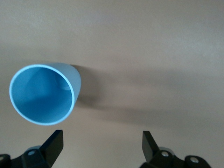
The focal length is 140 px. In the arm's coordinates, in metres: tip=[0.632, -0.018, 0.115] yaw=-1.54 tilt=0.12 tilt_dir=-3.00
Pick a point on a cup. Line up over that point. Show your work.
Cup: at (44, 94)
Going straight down, the gripper lands at: (106, 100)
Offset right in the picture ~ -0.104 m
Offset up in the picture ~ 0.026 m
Picture right, in the arm's axes = (cos(yaw), sin(yaw)) = (cos(-1.54), sin(-1.54)) = (0.031, -1.000)
Picture up, in the arm's axes = (-sin(yaw), cos(yaw)) = (1.000, 0.031)
Move = offset right * picture right + offset up * picture up = -0.104 * (0.031, -1.000) + 0.026 * (1.000, 0.031) = (0.023, 0.105) m
Goal = tip + move = (0.632, -0.018) + (0.023, 0.105) = (0.655, 0.087) m
Distance to move = sqrt(0.023**2 + 0.105**2) = 0.107 m
Lined up to begin with (within 0.02 m)? 0.107 >= 0.02, so no
